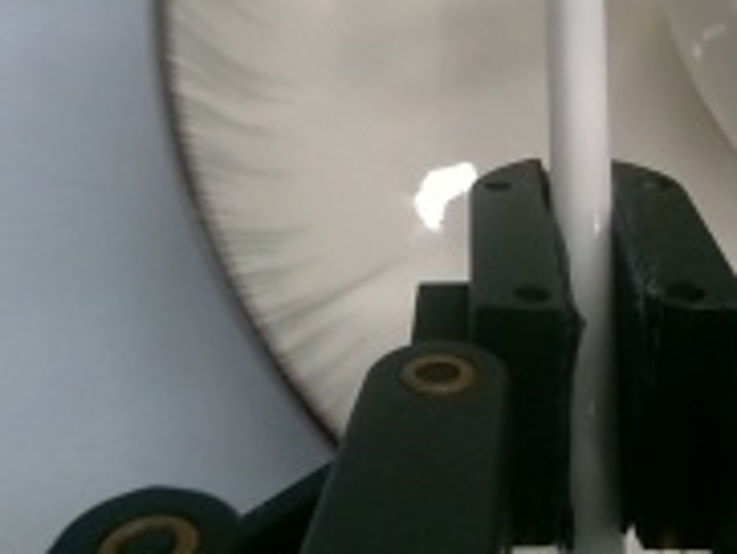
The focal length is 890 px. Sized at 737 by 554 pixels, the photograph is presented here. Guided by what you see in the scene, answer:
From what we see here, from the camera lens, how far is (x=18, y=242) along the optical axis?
0.437ft

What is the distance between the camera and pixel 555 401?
0.078 m

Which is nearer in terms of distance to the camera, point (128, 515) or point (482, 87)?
point (128, 515)

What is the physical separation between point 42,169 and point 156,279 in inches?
0.91

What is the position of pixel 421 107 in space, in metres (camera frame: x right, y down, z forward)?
(0.009, -0.027, 0.142)

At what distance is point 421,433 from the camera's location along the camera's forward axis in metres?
0.066

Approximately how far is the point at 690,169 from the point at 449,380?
0.307ft

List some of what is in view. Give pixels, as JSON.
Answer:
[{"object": "white chopstick", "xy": [576, 38]}]

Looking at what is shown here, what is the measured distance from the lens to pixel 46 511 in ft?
0.418

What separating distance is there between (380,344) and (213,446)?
2.8 centimetres

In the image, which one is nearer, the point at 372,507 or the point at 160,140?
the point at 372,507

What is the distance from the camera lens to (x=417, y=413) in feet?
0.226

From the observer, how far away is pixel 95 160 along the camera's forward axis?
0.450ft

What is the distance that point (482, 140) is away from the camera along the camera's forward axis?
14.4 centimetres

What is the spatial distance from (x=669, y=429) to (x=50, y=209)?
0.312 ft

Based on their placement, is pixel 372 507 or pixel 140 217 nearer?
pixel 372 507

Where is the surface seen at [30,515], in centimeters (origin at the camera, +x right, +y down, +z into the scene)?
(-4.5, 3.2, 12.7)

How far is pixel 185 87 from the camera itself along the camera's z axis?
0.362 ft
